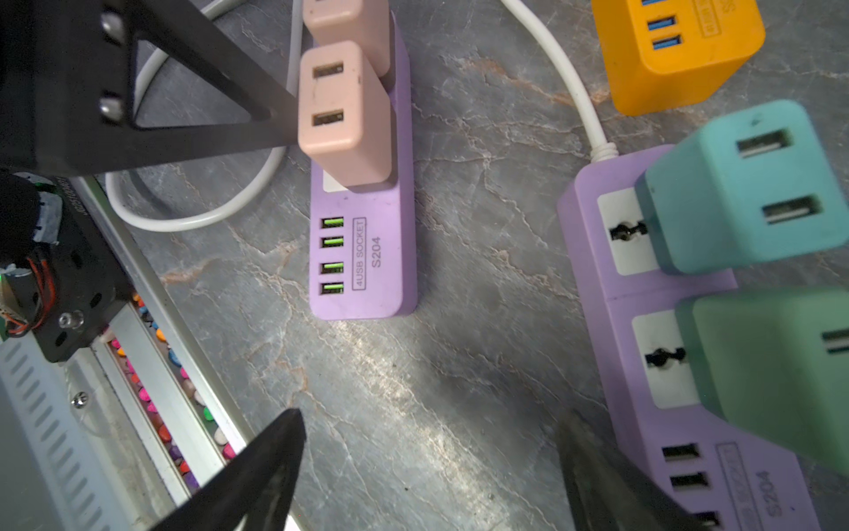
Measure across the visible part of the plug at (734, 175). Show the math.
True size ≈ 3.9 cm
Edges: (718, 118), (759, 262)
Apparent size = √((759 - 718)² + (262 - 118)²) = 150 px
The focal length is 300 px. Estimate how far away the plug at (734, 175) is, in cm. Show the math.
Depth = focal length × true size / apparent size = 300 × 3.9 / 150 = 7.8 cm
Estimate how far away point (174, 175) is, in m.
0.216
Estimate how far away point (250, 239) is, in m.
0.197
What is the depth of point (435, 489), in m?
0.155
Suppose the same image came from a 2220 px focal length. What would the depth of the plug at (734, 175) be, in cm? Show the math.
Depth = focal length × true size / apparent size = 2220 × 3.9 / 150 = 57.7 cm
